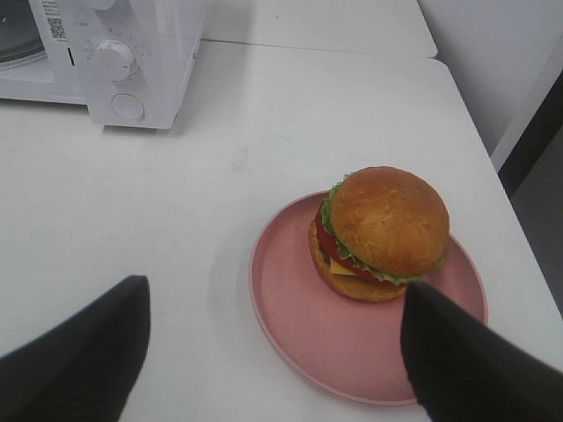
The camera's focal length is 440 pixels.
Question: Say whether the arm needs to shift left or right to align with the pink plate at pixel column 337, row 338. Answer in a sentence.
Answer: The pink plate at pixel column 337, row 338 lies to the gripper's right.

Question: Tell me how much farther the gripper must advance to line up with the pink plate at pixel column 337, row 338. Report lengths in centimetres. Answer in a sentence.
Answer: In the pointing direction, the distance still to close between the jaws and the pink plate at pixel column 337, row 338 is 18.4 centimetres.

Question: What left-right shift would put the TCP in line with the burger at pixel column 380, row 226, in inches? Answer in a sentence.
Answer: The lateral move that lines the hand up with the burger at pixel column 380, row 226 is 3.0 inches to the right.

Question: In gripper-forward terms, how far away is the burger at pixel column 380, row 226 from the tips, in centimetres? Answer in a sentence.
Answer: In the gripper's forward direction, the gap from the tips to the burger at pixel column 380, row 226 measures 19.5 centimetres.

